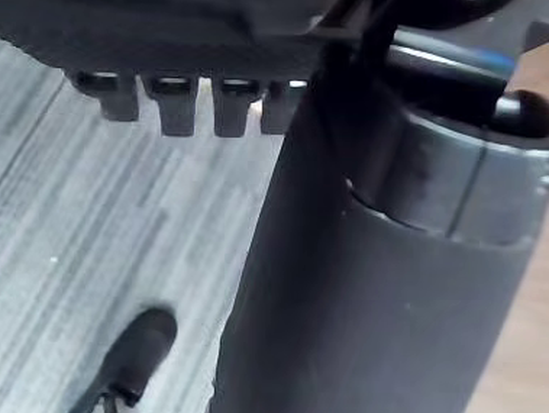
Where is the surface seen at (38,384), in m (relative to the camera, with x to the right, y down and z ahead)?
(-0.294, 0.222, 0.521)

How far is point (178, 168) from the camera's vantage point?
61.9 cm

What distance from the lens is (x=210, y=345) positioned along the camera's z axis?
63.0 centimetres

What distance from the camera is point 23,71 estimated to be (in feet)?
1.730

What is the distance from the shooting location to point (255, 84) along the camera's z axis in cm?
10.8

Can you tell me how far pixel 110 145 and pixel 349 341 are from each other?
1.911ft

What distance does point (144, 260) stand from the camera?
0.589 m

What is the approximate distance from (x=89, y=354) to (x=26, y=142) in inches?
11.12

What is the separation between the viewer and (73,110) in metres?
0.554

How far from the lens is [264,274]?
5.5 centimetres

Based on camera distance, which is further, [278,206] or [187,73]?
[187,73]

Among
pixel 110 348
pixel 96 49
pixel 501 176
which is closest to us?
pixel 501 176

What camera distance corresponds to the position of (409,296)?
0.153ft

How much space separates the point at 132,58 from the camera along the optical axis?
72 millimetres

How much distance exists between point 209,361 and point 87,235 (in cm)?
25.2

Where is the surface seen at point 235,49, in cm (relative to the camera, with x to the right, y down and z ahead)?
(-0.6, -2.4, 6.8)

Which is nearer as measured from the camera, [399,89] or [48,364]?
[399,89]

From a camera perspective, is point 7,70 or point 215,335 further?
point 215,335

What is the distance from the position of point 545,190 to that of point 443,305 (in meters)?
0.015

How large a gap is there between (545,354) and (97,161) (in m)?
0.564

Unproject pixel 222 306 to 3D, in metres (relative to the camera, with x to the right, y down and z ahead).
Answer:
(-0.079, 0.149, 0.643)

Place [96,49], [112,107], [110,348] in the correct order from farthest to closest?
1. [110,348]
2. [112,107]
3. [96,49]

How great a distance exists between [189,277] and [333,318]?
23.31 inches
